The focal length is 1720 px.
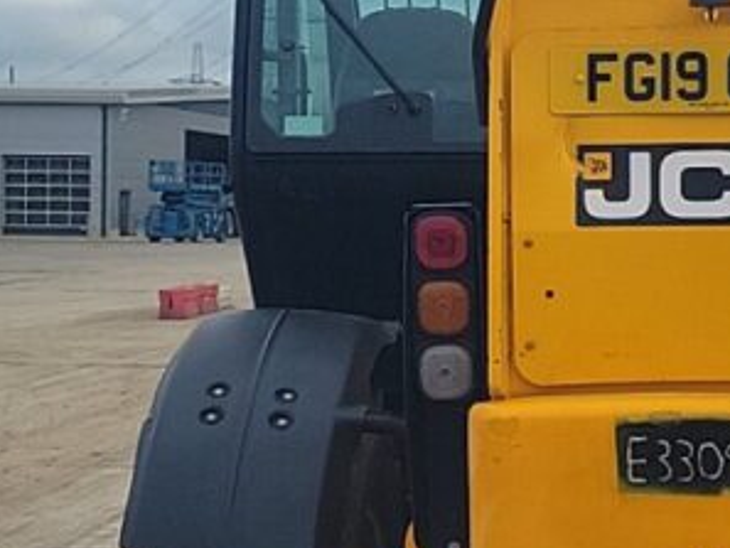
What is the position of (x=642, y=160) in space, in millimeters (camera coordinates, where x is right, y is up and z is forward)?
(605, 248, 3721)

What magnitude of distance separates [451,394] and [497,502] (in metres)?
0.33

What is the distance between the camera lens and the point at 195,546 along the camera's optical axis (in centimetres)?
396

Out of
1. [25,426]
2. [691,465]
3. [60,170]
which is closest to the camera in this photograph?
[691,465]

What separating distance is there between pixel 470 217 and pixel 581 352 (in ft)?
1.30

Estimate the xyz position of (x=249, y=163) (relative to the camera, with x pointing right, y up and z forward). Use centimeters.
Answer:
(-35, 34, 545)

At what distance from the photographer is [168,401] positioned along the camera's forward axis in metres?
4.16

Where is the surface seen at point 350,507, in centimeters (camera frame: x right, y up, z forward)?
(-3, -57, 422)

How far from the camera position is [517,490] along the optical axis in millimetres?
3598

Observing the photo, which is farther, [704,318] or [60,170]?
[60,170]

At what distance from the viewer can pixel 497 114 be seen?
3.78 meters

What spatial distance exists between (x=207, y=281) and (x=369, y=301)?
3124cm

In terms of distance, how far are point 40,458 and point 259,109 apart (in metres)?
7.31

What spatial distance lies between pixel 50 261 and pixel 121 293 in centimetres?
1578

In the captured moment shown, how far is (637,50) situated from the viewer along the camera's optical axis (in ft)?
12.3

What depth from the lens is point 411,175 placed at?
5357 mm

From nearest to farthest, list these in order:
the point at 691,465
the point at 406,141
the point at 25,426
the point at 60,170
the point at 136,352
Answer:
the point at 691,465, the point at 406,141, the point at 25,426, the point at 136,352, the point at 60,170

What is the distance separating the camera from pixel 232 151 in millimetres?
5410

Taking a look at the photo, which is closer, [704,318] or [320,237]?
[704,318]

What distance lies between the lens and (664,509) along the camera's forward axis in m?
3.54

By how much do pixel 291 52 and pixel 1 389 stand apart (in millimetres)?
11696

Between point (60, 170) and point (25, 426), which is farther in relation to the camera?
point (60, 170)

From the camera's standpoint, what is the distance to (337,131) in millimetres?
5443
